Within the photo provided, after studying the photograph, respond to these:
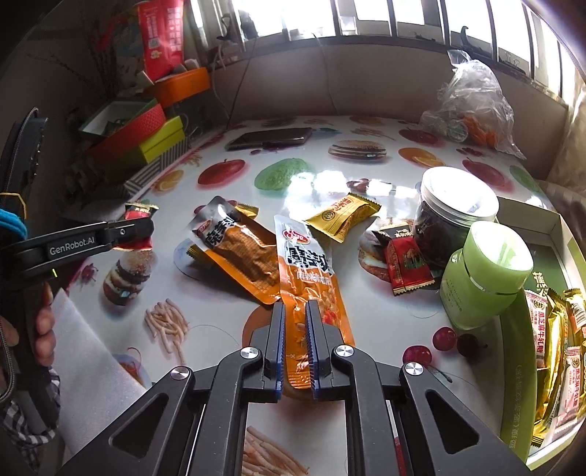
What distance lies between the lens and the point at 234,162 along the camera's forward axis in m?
0.362

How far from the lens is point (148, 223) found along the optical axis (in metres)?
0.167

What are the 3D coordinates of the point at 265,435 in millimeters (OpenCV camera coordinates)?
(-16, 114, 103)

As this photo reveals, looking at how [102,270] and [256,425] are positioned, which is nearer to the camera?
[256,425]

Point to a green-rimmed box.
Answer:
(513, 366)

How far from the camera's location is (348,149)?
13.01 inches

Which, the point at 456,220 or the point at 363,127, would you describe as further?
the point at 363,127

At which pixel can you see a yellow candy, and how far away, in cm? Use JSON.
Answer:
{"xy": [342, 216], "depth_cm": 19.3}

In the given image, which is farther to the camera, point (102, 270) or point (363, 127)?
point (363, 127)

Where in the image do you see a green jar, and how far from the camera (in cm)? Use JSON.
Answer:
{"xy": [483, 275], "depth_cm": 9.1}

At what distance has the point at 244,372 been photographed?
2.76 inches

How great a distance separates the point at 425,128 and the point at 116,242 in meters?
0.536

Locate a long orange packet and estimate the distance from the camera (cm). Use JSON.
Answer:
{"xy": [306, 264], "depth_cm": 14.8}

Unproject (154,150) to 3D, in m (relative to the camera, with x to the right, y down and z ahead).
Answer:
(-0.317, -0.226, 0.411)

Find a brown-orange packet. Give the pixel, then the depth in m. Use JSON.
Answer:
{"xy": [241, 249], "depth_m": 0.189}

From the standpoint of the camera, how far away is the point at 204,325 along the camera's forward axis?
0.163 m

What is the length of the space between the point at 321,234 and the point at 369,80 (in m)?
0.490

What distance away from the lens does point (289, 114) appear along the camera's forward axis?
542 millimetres

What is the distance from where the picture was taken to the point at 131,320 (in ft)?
0.574

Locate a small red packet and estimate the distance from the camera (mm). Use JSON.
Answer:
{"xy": [407, 264], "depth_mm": 159}

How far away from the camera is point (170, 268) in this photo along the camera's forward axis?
0.697 ft

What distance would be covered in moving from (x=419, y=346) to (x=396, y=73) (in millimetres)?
576

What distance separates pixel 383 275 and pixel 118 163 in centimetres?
63.3
